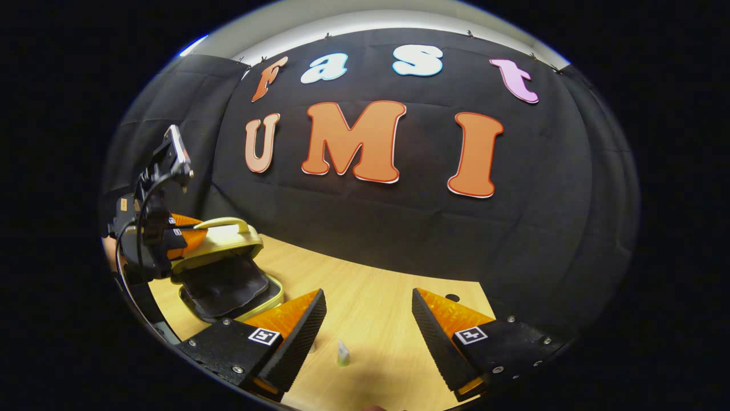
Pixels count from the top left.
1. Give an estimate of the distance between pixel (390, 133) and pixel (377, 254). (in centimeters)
45.7 cm
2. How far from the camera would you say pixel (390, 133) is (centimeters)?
48.5 cm
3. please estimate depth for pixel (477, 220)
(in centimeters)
49.6 cm
